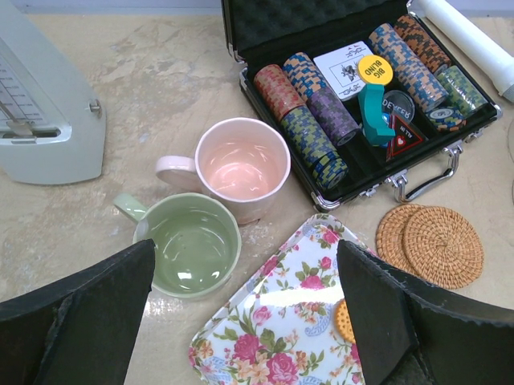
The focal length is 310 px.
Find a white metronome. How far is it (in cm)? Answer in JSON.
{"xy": [52, 114], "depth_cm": 28.2}
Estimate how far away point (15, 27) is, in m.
0.237
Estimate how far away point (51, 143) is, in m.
0.292
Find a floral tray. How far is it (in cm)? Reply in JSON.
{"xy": [274, 336], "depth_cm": 31.7}
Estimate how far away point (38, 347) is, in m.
0.070
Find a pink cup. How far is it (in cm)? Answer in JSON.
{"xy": [239, 168], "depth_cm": 36.9}
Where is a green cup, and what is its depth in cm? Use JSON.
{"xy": [193, 232], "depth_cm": 33.5}
